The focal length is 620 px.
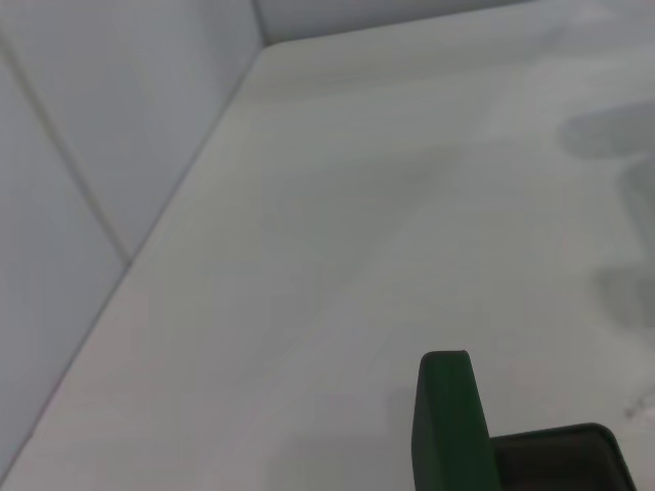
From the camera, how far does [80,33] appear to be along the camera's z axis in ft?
1.346

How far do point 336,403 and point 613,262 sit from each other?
173 millimetres

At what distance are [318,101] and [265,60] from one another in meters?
0.148

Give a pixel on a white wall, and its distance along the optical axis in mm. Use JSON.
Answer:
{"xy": [92, 153], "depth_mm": 420}

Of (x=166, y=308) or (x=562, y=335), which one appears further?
(x=166, y=308)

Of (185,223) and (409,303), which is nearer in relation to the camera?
(409,303)

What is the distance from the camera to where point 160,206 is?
0.498m

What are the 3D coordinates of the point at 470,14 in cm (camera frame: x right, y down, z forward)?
(15.4, -24.1, 64.7)

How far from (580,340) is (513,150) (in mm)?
175

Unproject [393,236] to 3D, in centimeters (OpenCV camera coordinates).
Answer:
(4.7, -0.8, 40.0)

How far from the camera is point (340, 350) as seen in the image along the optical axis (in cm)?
33.9

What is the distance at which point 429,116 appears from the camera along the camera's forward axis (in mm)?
505

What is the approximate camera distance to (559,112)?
0.473 m

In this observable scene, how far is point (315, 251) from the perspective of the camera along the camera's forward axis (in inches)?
16.04

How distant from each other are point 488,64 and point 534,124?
0.106 m

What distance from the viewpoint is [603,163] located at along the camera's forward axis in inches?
16.42

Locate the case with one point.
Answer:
(446, 419)

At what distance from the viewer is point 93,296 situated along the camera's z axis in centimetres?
41.5
